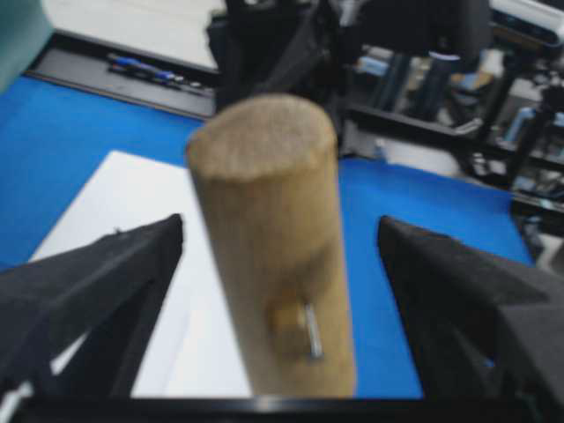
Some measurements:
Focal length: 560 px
Prompt: The spot at (116, 47) — depth? Report lengths in inches. Tell me briefly.
Response: 34.7 inches, roughly.

Prompt: distance camera the spot at (544, 276)
Report lengths in inches. Tell me briefly.
Response: 4.2 inches or so.

Prompt: I'd like the distance from the camera to the spot at (430, 233). Report lengths in inches. Tell me briefly.
Response: Its depth is about 5.5 inches.

Prompt: depth from camera for the spot at (502, 176)
Report lengths in inches. Tell me briefly.
Response: Somewhere near 33.6 inches.

Prompt: I want to know how far the spot at (387, 267) is from the camera. Report lengths in inches. Tell me briefly.
Response: The camera is 6.2 inches from the spot at (387, 267).

Prompt: Report the depth value at the spot at (137, 173). Report lengths in inches. Tell me briefly.
Response: Maybe 24.5 inches.

